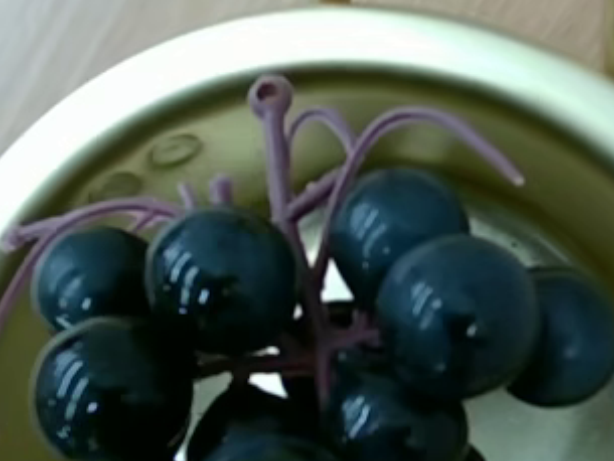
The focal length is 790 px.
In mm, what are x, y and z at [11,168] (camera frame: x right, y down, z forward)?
(-51, -10, 146)

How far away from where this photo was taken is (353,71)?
129 mm

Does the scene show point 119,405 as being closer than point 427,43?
Yes

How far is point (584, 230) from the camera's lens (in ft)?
0.44

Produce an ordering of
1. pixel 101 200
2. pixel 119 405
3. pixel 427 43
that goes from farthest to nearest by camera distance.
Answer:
pixel 101 200
pixel 427 43
pixel 119 405

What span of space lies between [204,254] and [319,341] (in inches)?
0.79

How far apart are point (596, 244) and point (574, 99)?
0.104 feet

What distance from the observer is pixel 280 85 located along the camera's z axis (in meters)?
0.13

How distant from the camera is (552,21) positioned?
0.625 feet

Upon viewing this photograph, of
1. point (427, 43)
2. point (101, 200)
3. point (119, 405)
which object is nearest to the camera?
point (119, 405)

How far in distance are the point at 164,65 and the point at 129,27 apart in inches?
3.65

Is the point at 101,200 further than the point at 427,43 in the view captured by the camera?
Yes

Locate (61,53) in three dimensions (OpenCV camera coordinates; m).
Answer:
(-0.066, -0.048, 0.229)

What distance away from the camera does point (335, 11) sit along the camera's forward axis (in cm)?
13.0

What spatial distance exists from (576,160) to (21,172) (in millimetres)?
94

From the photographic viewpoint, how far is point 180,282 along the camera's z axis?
4.08 inches

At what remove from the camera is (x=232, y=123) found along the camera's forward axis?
0.14 metres

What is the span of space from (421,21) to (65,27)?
0.443 ft

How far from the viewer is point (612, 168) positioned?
0.12 m

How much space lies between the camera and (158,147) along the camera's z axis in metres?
0.14

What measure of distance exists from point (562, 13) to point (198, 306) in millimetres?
132

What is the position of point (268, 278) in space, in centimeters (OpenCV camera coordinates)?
(-0.5, 0.6, 10.5)
